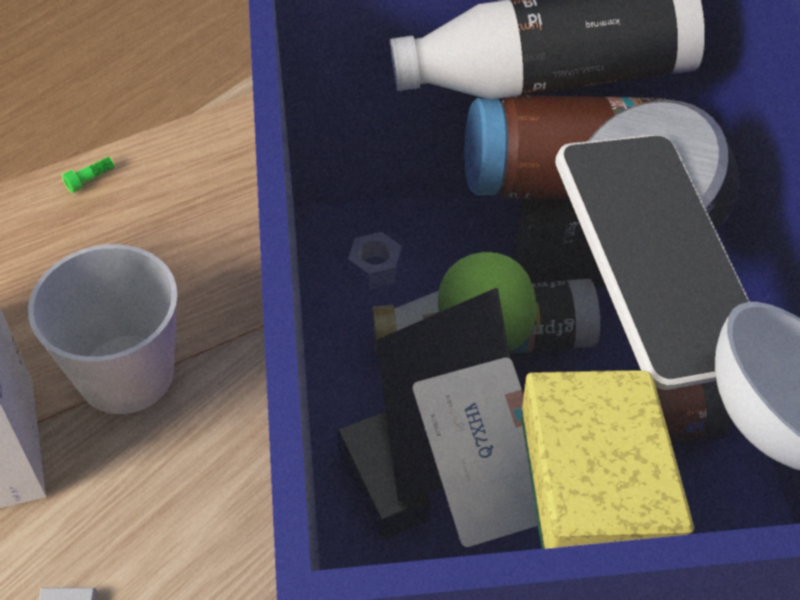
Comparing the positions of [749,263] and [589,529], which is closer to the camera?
[589,529]

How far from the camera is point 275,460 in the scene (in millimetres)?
451

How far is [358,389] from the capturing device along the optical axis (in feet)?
2.390

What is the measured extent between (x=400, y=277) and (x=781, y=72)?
0.904 ft

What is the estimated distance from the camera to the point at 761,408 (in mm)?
488

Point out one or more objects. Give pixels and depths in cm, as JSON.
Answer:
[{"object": "sponge", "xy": [601, 459], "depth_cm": 50.3}, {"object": "bottle", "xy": [552, 46], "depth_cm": 65.8}]

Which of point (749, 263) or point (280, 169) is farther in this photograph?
point (749, 263)

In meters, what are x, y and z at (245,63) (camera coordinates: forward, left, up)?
(2.117, 0.280, 0.429)

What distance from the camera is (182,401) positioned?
0.729m

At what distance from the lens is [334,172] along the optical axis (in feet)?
2.620

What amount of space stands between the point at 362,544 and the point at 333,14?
310mm

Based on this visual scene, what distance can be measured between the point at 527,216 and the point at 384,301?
0.372ft

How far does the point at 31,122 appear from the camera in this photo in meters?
2.020

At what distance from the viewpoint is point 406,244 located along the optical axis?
80.1cm

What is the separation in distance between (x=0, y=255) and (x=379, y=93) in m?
0.283

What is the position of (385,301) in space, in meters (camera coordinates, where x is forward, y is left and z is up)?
(0.771, 0.010, -0.001)

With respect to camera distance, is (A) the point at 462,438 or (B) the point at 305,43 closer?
(A) the point at 462,438

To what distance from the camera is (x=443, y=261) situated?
792 millimetres
